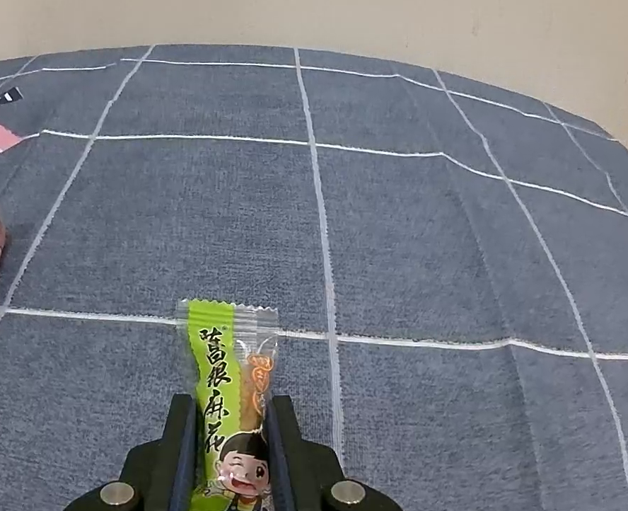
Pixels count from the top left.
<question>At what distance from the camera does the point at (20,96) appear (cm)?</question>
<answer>25.8</answer>
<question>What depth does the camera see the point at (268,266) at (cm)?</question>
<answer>16.9</answer>
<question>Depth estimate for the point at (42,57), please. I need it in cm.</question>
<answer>32.0</answer>
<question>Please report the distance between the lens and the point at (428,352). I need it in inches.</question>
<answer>6.0</answer>
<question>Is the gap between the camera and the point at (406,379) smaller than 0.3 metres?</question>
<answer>yep</answer>
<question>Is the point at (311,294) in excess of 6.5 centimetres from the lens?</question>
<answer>yep</answer>
